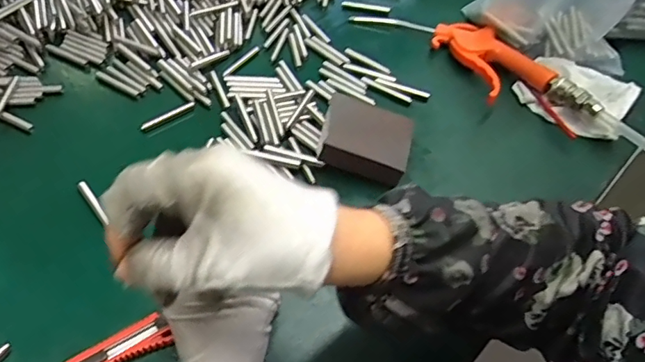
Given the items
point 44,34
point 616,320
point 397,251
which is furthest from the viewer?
point 44,34

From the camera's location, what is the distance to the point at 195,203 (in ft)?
0.696

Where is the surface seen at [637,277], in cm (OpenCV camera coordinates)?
(16.0, 5.0, 27.0)

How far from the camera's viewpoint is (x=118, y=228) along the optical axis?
8.67 inches

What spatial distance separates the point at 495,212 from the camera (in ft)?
0.910

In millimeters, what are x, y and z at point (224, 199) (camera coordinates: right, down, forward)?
(-42, 8, 212)

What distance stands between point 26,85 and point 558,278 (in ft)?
1.678

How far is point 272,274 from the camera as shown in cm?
22.0

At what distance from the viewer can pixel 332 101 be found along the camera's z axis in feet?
1.545

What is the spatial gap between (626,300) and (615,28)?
459 millimetres

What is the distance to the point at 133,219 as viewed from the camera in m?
0.219

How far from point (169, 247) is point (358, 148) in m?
0.251

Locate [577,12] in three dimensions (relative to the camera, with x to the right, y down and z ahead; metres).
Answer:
(0.277, -0.183, 0.592)

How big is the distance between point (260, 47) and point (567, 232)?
40.0cm

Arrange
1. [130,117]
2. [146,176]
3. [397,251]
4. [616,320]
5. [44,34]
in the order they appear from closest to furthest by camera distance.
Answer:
[146,176] < [397,251] < [616,320] < [130,117] < [44,34]

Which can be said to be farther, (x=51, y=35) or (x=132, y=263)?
(x=51, y=35)

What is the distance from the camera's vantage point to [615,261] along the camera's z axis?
11.05 inches

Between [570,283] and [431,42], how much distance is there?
377 millimetres

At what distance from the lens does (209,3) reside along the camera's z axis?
618mm

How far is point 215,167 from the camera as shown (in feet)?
0.705

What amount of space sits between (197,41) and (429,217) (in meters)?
0.411

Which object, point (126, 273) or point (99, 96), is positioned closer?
point (126, 273)

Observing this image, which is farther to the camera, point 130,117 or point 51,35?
point 51,35
